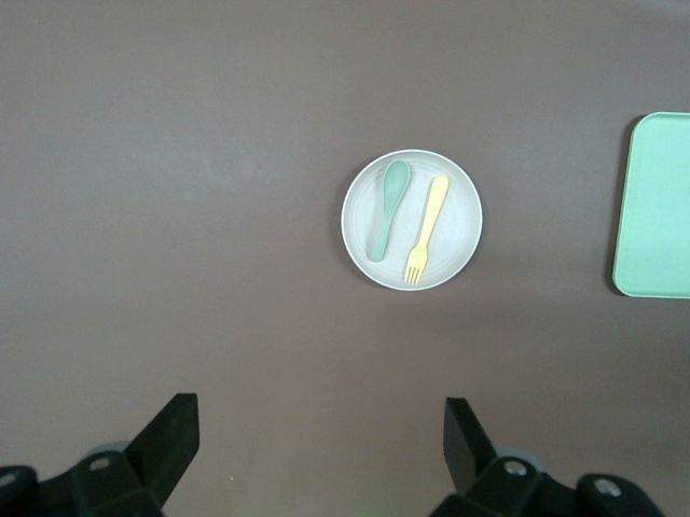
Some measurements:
* **object width the plate at 459,242:** 201 mm
